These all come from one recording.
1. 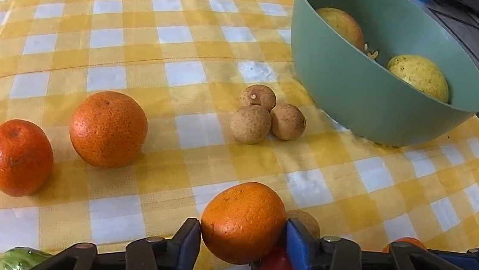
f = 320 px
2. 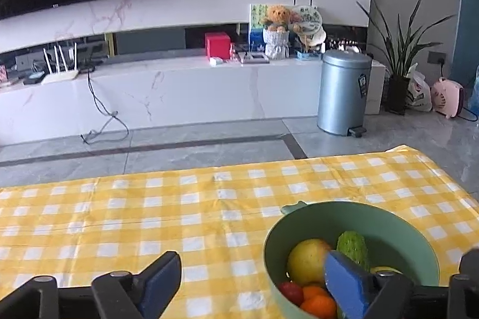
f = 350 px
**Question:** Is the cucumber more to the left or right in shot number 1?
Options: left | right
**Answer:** left

